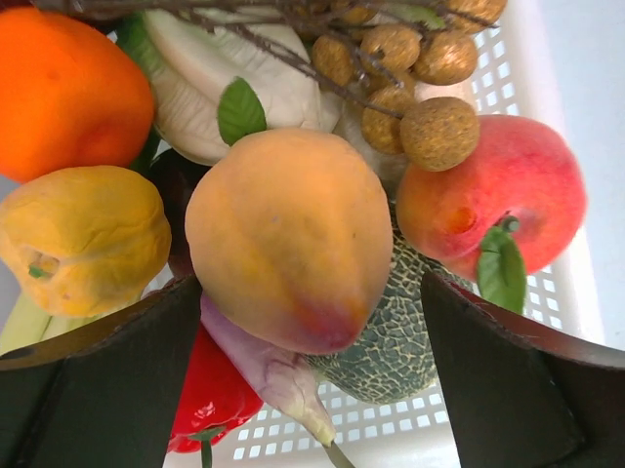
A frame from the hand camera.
Would a ruler show the smooth yellow-orange peach as wider than 0.1 metres? Answer yes or no. no
Distance from camera: which is greater, the rosy red fruit or the netted green melon? the netted green melon
From the camera, how far is the glossy red pepper? No need to be exact. 0.18 metres
